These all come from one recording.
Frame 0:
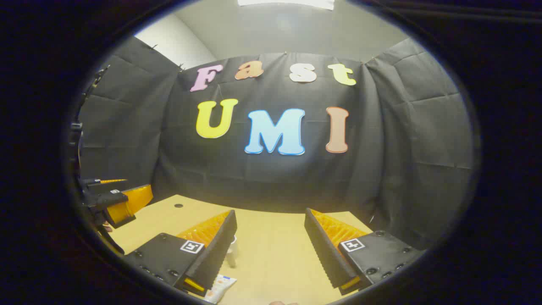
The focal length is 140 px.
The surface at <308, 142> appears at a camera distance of 0.750 m.
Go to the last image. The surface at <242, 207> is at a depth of 0.793 m.
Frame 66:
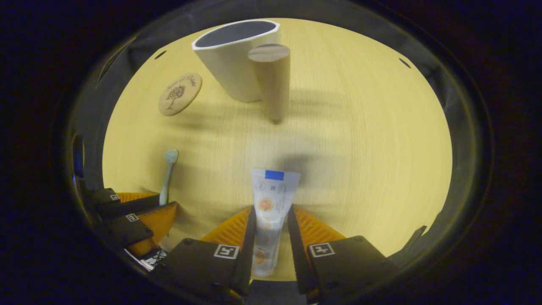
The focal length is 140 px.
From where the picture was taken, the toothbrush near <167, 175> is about 0.147 m away.
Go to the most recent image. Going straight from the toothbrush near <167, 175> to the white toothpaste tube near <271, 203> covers 0.149 m.
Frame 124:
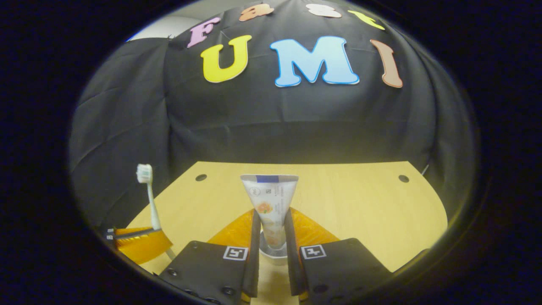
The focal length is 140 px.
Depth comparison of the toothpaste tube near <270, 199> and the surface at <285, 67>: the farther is the surface at <285, 67>.
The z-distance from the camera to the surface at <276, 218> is 0.122 m.
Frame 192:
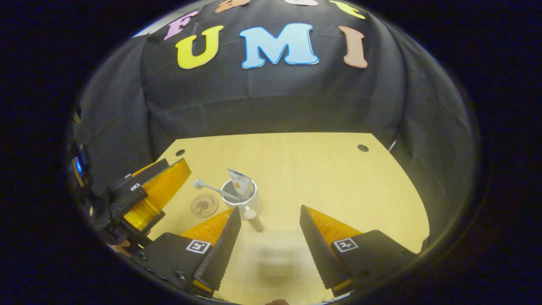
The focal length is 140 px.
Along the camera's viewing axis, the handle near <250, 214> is 0.219 m out.
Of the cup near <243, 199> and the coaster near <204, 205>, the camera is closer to the cup.
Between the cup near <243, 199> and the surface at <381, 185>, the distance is 0.423 m.
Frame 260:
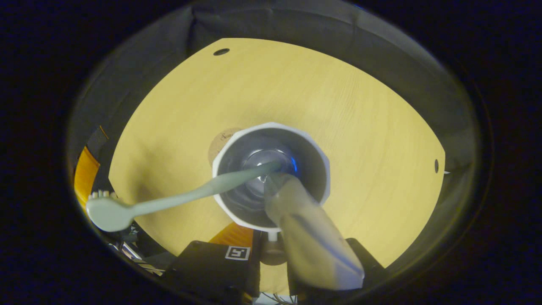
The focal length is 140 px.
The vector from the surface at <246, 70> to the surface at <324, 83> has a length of 0.187 m.
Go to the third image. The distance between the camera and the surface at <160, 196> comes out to 0.394 m.
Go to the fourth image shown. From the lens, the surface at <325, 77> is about 0.491 m away.
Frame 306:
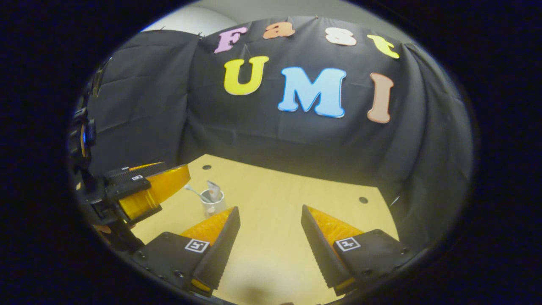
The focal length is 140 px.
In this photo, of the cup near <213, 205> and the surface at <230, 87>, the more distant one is the surface at <230, 87>.
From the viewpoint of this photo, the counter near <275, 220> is 0.422 m away.
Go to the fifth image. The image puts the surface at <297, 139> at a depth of 0.097 m.
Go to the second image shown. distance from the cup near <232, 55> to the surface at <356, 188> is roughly 0.187 m
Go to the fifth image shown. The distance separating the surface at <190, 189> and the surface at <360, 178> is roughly 0.310 m.
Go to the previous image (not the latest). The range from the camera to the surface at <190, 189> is 0.210 m.
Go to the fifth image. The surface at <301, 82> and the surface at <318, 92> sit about 0.044 m from each other.
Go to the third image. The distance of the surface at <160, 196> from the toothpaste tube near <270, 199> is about 0.553 m.
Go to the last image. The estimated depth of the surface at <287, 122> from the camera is 0.721 m.
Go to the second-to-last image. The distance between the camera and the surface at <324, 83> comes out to 0.249 m.
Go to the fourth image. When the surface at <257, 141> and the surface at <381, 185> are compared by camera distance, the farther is the surface at <257, 141>.
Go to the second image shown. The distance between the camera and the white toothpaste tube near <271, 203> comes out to 0.124 m.
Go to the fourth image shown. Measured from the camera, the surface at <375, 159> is 0.439 m away.
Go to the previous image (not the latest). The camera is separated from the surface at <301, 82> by 0.249 m.
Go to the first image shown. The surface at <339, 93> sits 0.751 m from the camera.
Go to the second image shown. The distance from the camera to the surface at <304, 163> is 0.139 m.
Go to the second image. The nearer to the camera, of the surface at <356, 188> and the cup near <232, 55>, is the cup near <232, 55>.
